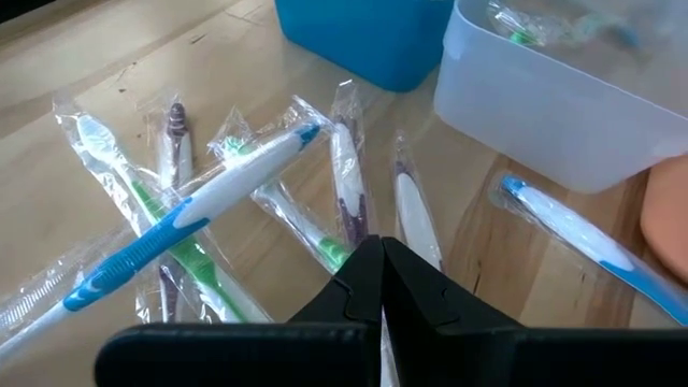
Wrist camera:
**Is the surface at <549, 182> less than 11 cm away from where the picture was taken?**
Nope.

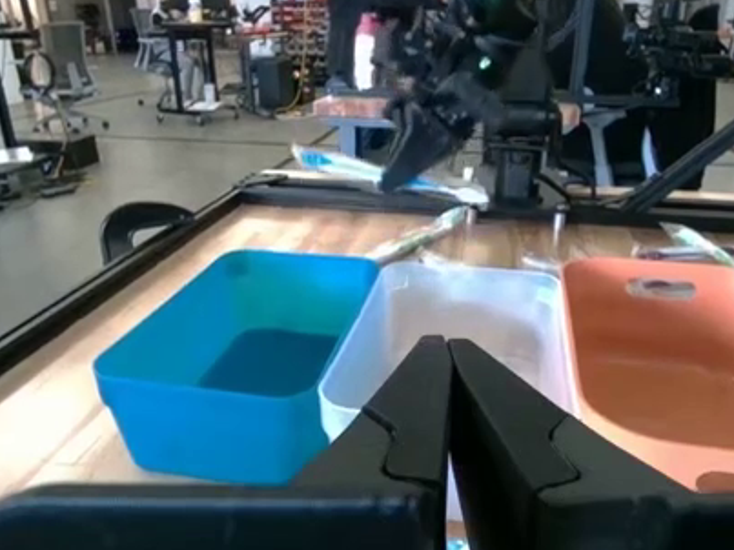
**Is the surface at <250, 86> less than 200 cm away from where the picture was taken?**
Nope.

